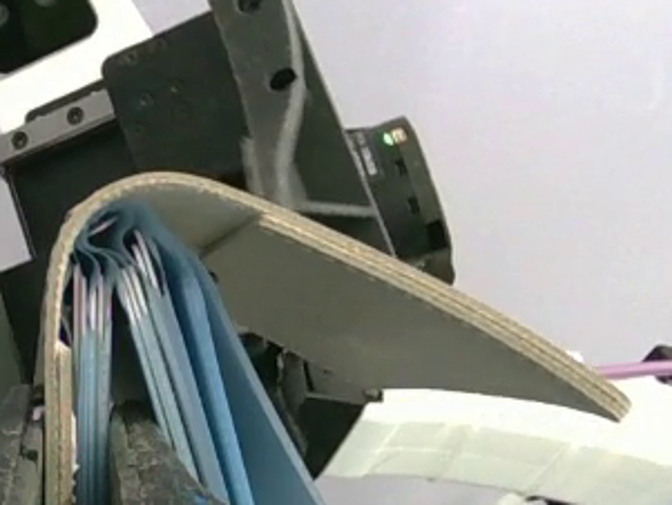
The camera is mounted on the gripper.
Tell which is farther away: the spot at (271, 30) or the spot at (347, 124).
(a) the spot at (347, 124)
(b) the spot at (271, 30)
a
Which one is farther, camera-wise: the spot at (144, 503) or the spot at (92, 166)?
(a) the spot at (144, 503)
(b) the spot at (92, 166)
b
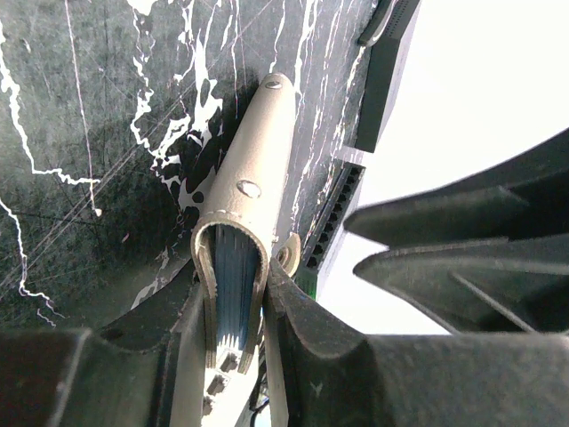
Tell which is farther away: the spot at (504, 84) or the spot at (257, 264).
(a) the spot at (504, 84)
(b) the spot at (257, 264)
a
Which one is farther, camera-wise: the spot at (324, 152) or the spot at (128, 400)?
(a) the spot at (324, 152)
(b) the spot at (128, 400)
a
